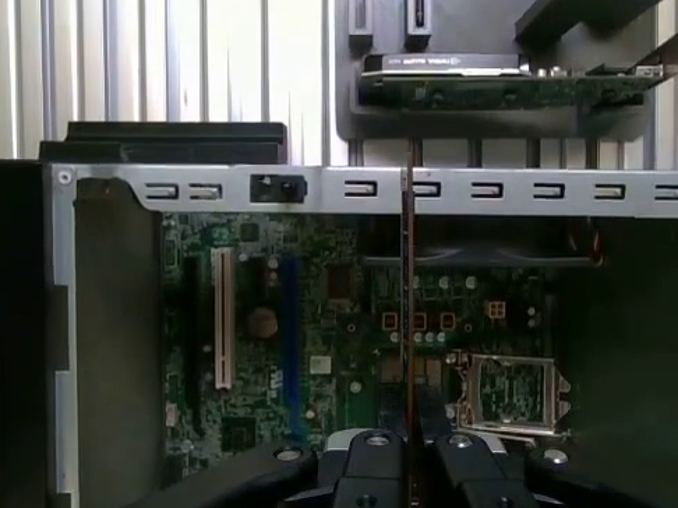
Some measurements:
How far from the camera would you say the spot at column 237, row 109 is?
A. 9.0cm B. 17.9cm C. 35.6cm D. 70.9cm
C
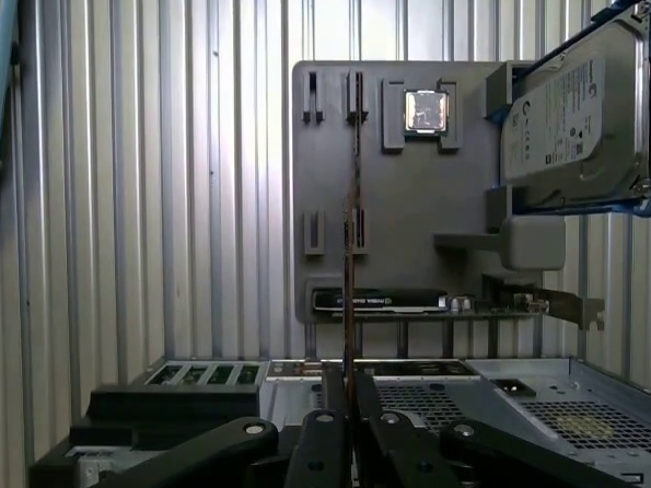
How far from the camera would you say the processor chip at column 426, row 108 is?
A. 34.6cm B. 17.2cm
A
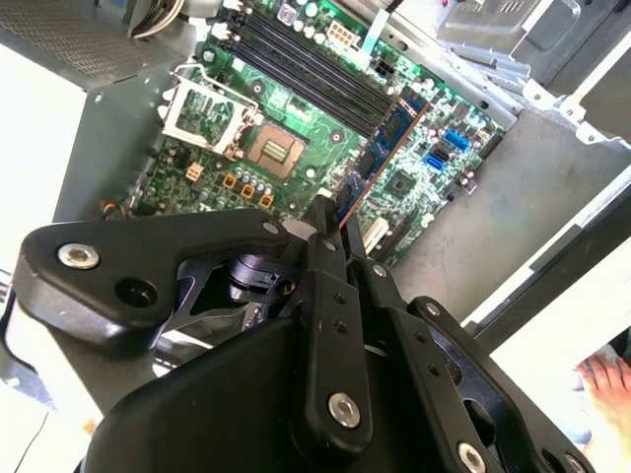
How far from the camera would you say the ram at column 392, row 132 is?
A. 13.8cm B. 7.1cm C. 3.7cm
A
